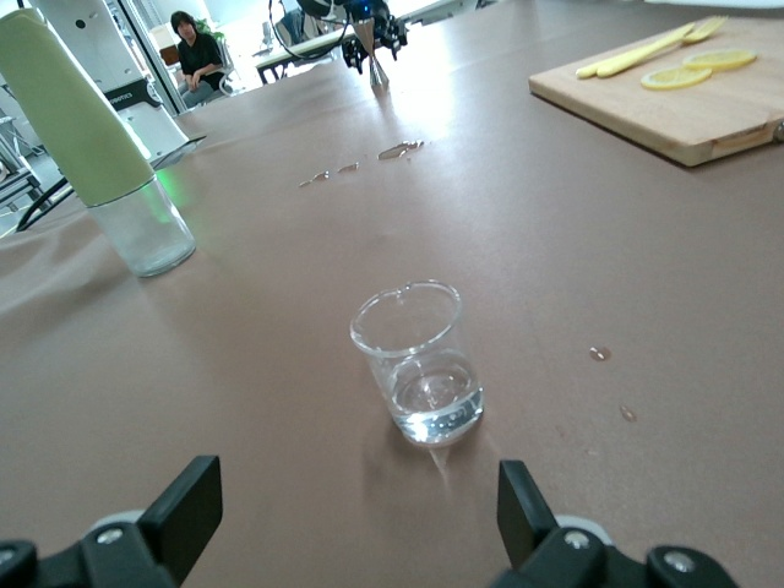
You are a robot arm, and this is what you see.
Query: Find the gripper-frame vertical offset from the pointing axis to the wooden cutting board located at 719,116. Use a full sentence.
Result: The gripper's vertical error to the wooden cutting board located at 719,116, expressed in its own frame, is 0.17 m up.
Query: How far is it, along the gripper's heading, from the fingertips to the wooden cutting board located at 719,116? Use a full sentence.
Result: Measured along the approach axis, the fingertips are short of the wooden cutting board located at 719,116 by 0.22 m.
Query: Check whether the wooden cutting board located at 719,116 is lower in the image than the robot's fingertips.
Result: No.
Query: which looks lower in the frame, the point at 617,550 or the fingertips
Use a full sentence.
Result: The point at 617,550 is lower in the frame.
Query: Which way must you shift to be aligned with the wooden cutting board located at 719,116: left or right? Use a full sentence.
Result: The wooden cutting board located at 719,116 is positioned to the gripper's right.
